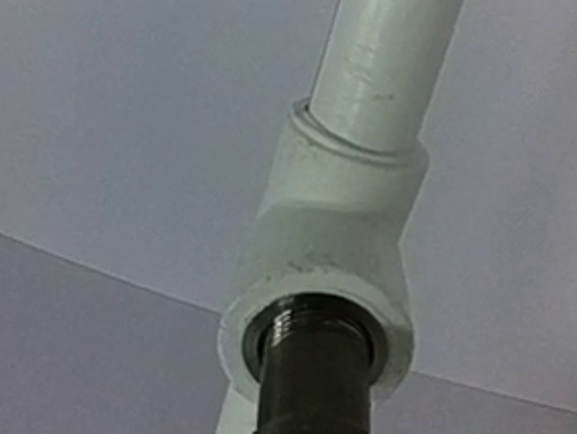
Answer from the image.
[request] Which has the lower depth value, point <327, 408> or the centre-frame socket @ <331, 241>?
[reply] Going with point <327, 408>.
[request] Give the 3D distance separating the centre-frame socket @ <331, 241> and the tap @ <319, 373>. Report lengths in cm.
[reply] Around 2.7cm, point to point.
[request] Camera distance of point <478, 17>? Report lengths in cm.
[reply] It's roughly 49.6cm from the lens.
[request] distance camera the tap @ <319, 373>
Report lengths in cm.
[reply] Roughly 11.0cm from the viewpoint.
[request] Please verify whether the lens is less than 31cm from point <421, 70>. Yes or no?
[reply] yes
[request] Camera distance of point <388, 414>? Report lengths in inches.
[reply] Depth: 28.7in.
